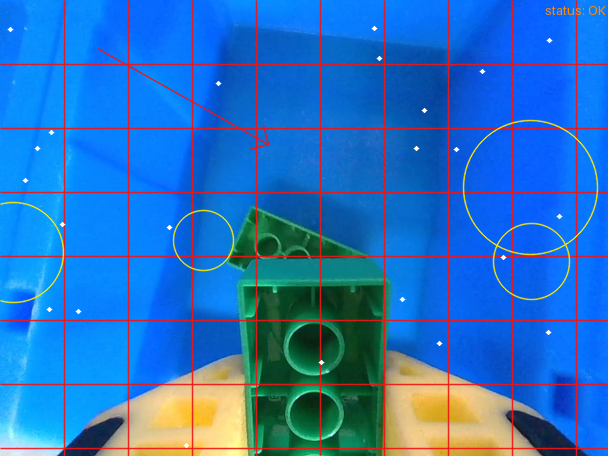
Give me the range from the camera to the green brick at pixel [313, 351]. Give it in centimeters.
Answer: It's roughly 8.6 centimeters from the lens.
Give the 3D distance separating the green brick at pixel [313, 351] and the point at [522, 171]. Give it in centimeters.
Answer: About 8.9 centimeters.
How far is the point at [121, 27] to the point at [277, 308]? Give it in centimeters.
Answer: Best guess: 10.2 centimeters.
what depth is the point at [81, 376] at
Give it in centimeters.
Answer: Estimated at 11.8 centimeters.
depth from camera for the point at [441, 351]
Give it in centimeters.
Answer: 16.4 centimeters from the camera.
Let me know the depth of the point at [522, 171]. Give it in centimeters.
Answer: About 11.8 centimeters from the camera.
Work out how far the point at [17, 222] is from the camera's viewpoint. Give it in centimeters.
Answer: I'd estimate 9.9 centimeters.
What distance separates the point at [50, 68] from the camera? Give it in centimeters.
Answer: That's 10.3 centimeters.
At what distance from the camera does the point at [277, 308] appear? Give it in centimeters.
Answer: It's roughly 8.9 centimeters from the lens.
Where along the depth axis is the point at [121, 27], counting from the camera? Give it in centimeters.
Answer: Roughly 11.6 centimeters from the viewpoint.
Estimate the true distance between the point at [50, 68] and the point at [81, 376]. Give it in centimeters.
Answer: 9.4 centimeters
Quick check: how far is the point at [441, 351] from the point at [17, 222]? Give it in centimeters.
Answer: They're about 16.3 centimeters apart.
